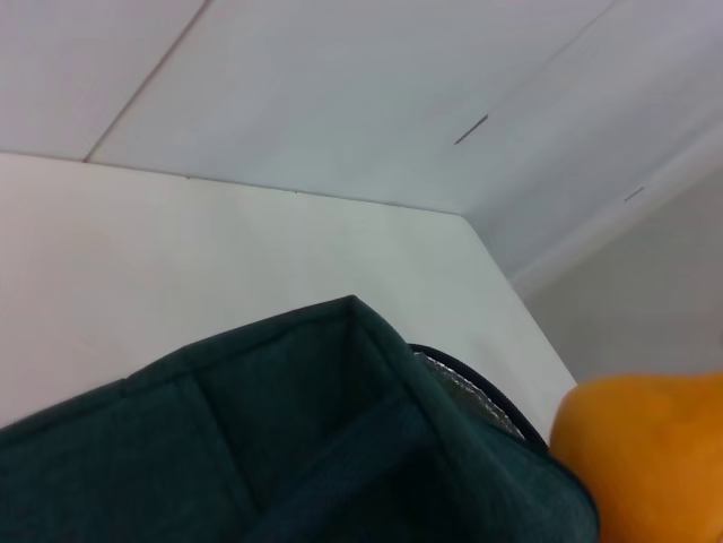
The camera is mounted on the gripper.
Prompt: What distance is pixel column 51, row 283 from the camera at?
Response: 38.0 centimeters

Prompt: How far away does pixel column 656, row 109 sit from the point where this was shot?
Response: 91.1 centimeters

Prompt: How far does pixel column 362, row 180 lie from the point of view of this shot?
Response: 68.3 centimeters

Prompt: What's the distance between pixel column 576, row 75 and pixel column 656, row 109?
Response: 26.9 centimeters

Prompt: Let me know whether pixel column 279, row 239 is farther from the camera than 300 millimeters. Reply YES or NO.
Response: YES

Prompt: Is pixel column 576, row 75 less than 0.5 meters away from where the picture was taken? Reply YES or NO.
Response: NO

